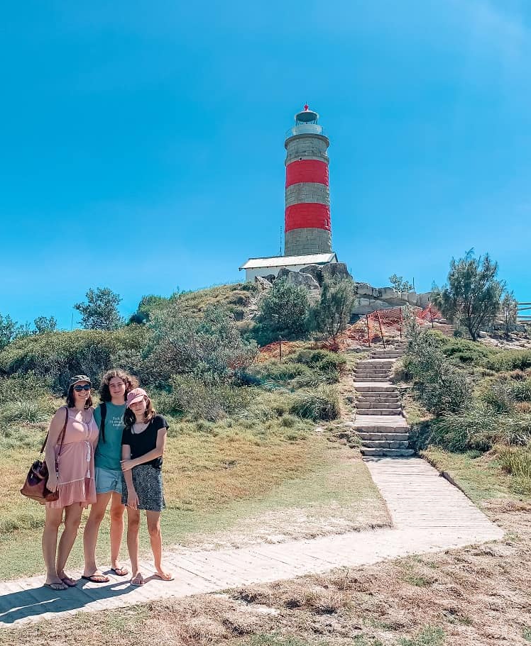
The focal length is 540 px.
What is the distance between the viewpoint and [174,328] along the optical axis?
17500mm

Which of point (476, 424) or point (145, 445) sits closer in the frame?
point (145, 445)

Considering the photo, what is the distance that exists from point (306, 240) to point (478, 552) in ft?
103

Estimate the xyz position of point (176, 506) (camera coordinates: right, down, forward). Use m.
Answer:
(-1.23, 2.55, 7.45)

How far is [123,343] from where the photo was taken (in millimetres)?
18625

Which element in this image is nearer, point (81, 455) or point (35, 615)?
point (35, 615)

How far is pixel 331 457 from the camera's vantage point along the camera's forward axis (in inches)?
423

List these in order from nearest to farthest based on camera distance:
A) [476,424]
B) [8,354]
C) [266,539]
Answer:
[266,539] → [476,424] → [8,354]

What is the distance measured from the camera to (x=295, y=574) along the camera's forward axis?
4.72 m

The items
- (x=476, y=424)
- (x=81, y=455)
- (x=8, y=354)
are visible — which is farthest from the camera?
(x=8, y=354)

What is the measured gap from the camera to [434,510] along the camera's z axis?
7351 mm

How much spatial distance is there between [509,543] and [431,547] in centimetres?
83

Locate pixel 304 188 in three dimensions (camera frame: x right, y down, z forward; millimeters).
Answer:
(2596, -9043, 36032)

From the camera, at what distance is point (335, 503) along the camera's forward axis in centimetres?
764

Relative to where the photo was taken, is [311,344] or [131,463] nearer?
[131,463]

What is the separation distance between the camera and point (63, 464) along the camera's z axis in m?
4.48

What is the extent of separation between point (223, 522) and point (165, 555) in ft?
4.75

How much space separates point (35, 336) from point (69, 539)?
17872mm

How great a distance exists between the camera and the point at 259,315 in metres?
24.6

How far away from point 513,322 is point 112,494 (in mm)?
24702

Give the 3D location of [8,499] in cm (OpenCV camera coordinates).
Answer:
(-364, 250, 761)

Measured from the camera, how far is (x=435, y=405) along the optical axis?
1259 centimetres

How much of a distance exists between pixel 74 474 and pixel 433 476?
688 cm
